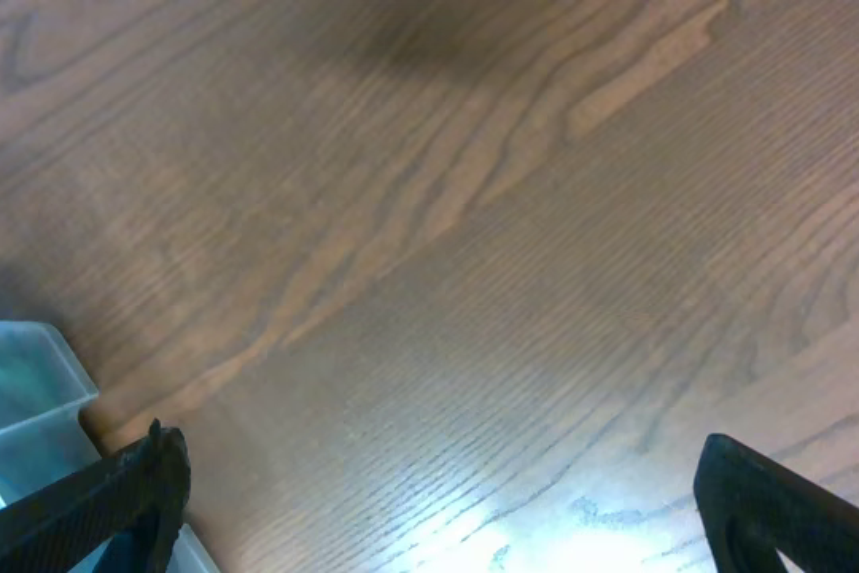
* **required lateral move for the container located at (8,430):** Left.
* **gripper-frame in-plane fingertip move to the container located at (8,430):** 230 mm left, 112 mm down.
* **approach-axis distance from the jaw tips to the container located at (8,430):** 141 mm.
